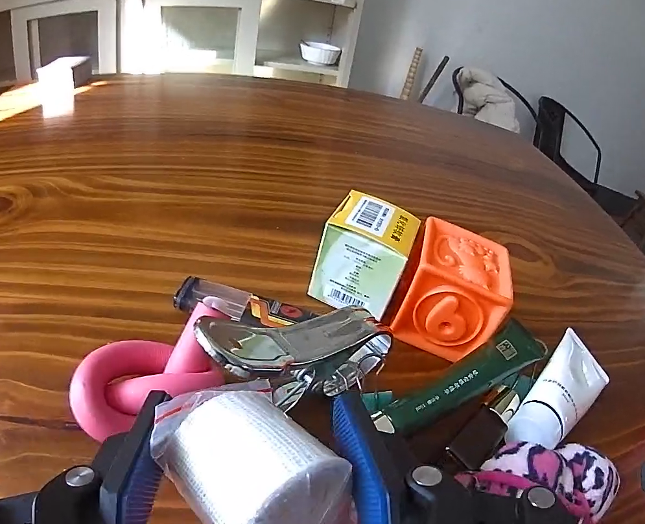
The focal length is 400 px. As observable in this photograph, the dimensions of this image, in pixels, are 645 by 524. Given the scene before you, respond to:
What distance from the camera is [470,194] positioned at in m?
0.41

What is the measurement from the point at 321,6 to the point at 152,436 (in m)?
1.93

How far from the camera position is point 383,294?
0.683 ft

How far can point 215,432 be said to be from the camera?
0.285ft

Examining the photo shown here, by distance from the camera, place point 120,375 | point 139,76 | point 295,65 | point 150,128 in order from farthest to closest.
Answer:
point 295,65
point 139,76
point 150,128
point 120,375

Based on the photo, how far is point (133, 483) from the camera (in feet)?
0.22

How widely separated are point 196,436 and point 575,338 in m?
0.24

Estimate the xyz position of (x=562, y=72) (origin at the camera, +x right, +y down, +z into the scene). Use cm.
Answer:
(159.6, -122.6, 203.8)

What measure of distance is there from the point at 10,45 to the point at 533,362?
1.91m

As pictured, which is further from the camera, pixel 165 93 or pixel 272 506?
pixel 165 93

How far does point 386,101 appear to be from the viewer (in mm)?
645

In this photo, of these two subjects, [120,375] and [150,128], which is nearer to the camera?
[120,375]

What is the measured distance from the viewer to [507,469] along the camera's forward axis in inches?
5.13

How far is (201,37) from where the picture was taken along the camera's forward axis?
132.3 cm

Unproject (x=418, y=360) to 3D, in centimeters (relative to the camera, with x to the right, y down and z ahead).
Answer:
(5.4, 5.3, 21.1)

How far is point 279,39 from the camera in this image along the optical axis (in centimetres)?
160.4

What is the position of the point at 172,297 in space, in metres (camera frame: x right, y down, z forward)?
(-0.081, 0.019, 0.206)

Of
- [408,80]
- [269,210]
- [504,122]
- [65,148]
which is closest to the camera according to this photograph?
[269,210]

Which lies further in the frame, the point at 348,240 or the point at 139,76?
the point at 139,76

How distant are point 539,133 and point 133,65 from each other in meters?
2.02

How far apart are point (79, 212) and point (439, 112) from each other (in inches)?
24.91

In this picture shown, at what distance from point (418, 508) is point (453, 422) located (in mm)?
107

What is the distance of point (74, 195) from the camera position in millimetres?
263
